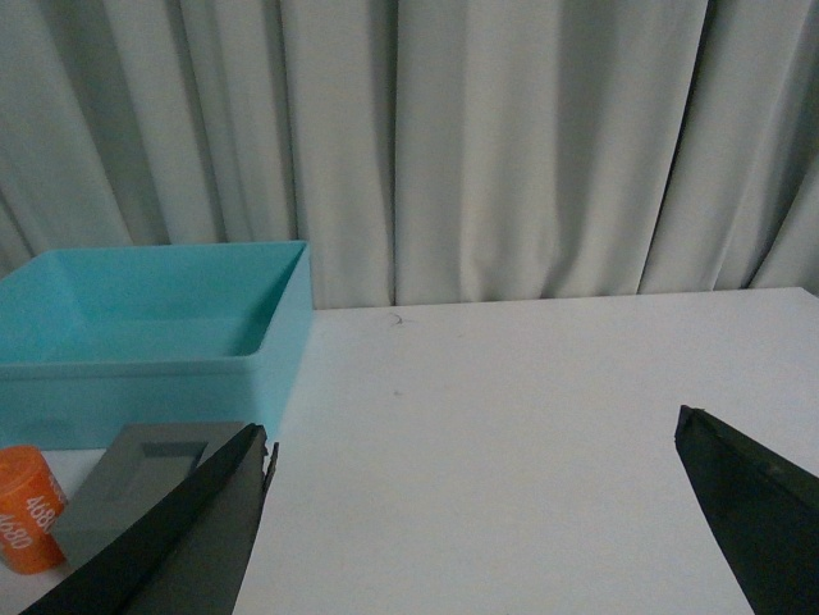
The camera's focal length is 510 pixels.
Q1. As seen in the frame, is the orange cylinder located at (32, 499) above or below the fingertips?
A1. below

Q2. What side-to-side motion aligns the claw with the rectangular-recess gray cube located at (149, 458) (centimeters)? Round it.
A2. left by 20 centimeters

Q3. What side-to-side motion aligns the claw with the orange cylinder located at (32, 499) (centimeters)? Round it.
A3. left by 26 centimeters

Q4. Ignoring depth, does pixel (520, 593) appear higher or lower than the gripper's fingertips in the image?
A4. lower

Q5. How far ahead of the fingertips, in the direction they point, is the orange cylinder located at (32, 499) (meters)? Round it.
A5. roughly 0.15 meters

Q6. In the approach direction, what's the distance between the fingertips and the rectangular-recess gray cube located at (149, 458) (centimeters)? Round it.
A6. roughly 19 centimeters

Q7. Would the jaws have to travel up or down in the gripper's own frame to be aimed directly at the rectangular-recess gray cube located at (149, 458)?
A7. down

